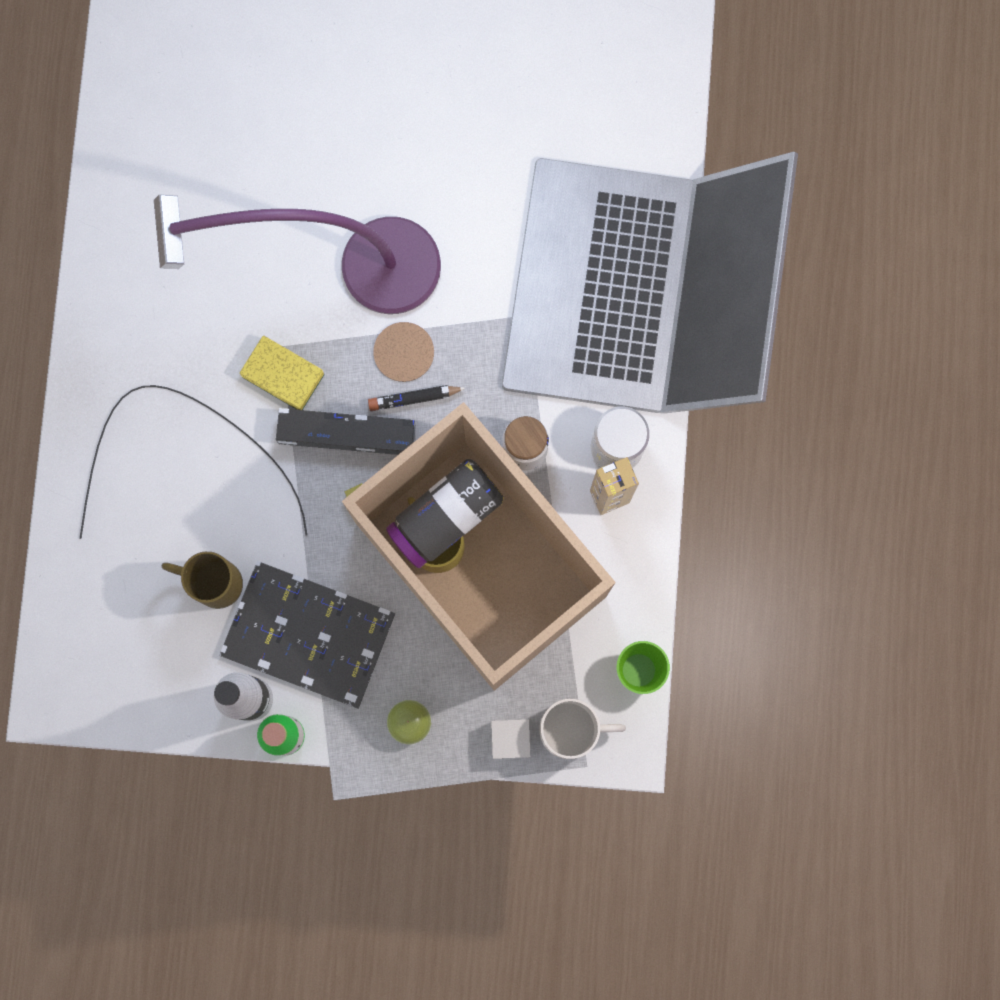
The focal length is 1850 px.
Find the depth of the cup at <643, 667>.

Looks like 252 cm.

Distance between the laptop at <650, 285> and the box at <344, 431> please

Roughly 47 cm.

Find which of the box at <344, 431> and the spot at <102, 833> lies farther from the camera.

I think the spot at <102, 833>.

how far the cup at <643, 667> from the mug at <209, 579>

The distance is about 61 cm.

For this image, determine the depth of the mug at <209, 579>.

Roughly 254 cm from the viewpoint.

